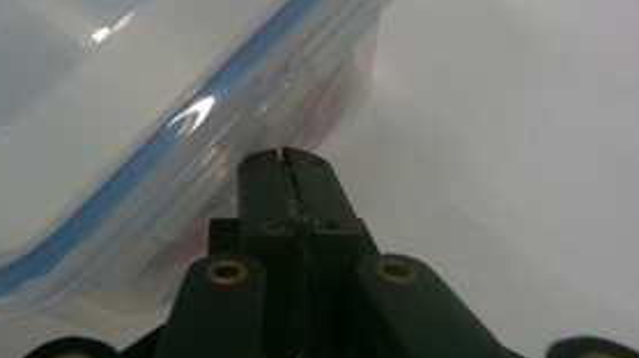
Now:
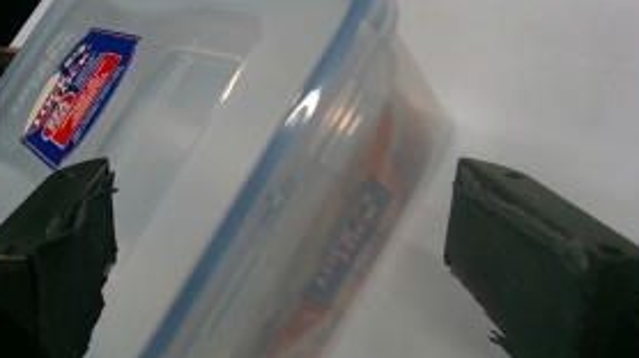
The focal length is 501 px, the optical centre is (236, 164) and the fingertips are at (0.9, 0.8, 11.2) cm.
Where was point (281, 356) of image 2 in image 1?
[170, 273]
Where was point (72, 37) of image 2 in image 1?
out of view
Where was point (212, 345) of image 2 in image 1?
[145, 243]
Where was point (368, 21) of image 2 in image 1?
out of view
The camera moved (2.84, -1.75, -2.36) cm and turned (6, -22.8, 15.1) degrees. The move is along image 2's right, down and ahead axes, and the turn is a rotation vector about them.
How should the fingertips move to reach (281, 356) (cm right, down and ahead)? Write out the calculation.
Match in image 1: (170, 273)
Lens distortion: small
With the camera's turn undone = (170, 273) rotated by (-6, 22.8, -15.1) degrees = (413, 322)
Shift in x = 413 − 281 = 132 px
Pixels from centre = 413 − 236 = 177 px
Depth = (focal length × move right − pixels from centre × move ahead) ÷ shift = (501 × 2.84 − 177 × (-2.36)) ÷ 132 = (1422.84 − (-417.72)) ÷ 132 = 1840.56 ÷ 132 = 13.9 cm
Right of the camera = (x − centre x) × depth ÷ focal length = (281 − 236) × 13.9 ÷ 501 = 1.2 cm
Down from the camera = (y − centre y) × depth ÷ focal length = (356 − 164) × 13.9 ÷ 501 = 5.3 cm
From the fingertips = (right, down, depth) − fingertips = (1.2, 5.3, 13.9) − (0.9, 0.8, 11.2) = (0.3, 4.5, 2.7) cm
If I closed now, would that point be between the fingertips? no
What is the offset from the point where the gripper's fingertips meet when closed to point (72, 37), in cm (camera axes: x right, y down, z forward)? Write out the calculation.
Match in image 1: out of view, so can't triangulate
Depth by eye ≈ 21.3 cm
Right of the camera = (x − centre x) × depth ÷ focal length = (72 − 236) × 21.3 ÷ 501 = -7.0 cm
Down from the camera = (y − centre y) × depth ÷ focal length = (37 − 164) × 21.3 ÷ 501 = -5.4 cm
From the fingertips = (right, down, depth) − fingertips = (-7.0, -5.4, 21.3) − (0.9, 0.8, 11.2) = (-7.9, -6.2, 10.1) cm
If I closed now, would that point be between the fingertips? no
